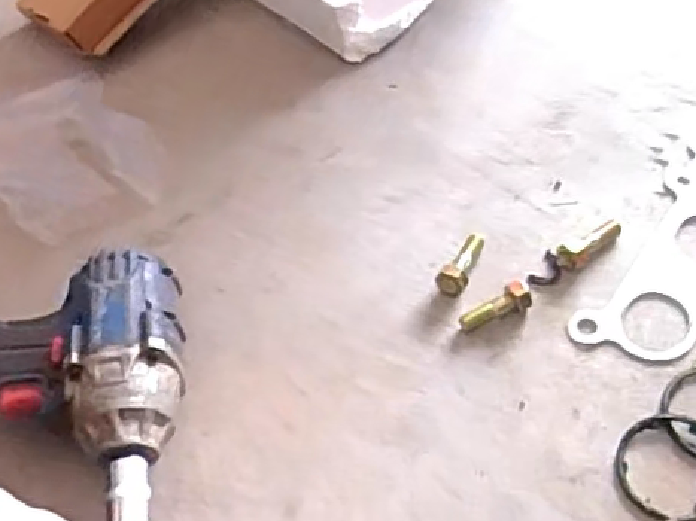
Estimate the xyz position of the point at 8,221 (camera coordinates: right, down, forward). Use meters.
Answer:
(-0.245, -0.029, 0.624)

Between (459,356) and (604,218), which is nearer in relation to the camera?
(459,356)

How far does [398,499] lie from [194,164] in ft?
1.064

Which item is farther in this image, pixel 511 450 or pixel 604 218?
pixel 604 218

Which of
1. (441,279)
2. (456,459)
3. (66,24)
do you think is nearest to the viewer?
(456,459)

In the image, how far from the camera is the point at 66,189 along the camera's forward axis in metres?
0.626

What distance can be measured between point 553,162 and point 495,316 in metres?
0.151

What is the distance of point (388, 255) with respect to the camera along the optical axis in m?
0.564

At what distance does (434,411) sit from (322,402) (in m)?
0.067

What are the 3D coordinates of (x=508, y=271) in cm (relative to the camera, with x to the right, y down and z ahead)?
(10.5, 0.7, 53.9)

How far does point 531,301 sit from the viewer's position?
511mm

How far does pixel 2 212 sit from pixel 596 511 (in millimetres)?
461

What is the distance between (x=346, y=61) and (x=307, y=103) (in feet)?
0.182

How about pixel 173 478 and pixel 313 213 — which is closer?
pixel 173 478

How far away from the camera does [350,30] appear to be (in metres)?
0.678

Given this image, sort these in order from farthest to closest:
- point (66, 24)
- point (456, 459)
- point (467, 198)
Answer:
point (66, 24) > point (467, 198) > point (456, 459)

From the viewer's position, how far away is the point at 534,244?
1.810 ft

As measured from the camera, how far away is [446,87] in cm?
66.7

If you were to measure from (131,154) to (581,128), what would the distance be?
341 mm

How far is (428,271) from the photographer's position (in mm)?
548

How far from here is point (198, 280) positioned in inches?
22.39

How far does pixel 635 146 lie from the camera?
0.601 m

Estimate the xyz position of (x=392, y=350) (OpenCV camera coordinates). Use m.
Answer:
(0.028, 0.056, 0.516)
